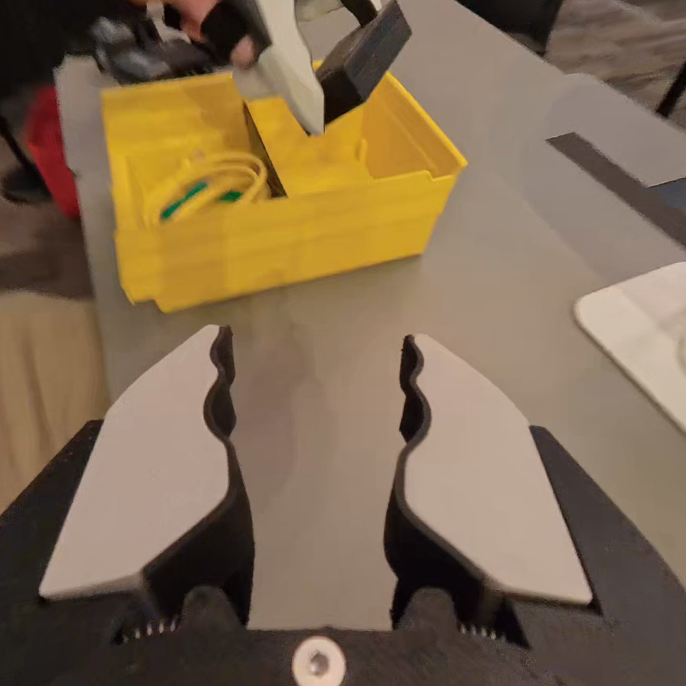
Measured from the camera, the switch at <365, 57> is 27.6 cm away.
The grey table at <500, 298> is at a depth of 42.6 cm.
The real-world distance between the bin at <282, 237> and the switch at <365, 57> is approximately 13.9 cm.
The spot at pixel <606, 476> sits 32.3 cm from the camera.
